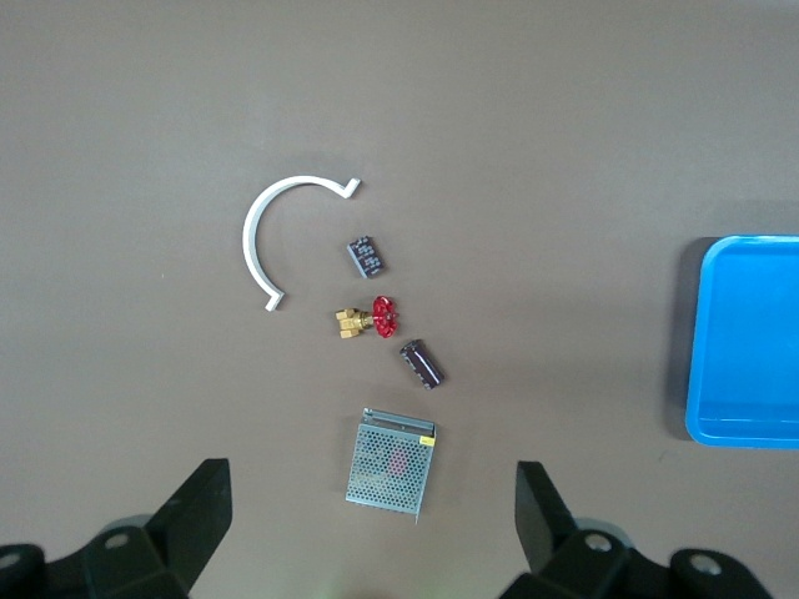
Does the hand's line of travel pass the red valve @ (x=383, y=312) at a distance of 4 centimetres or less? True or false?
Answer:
true
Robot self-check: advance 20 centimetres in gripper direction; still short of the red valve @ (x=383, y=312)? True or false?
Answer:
true
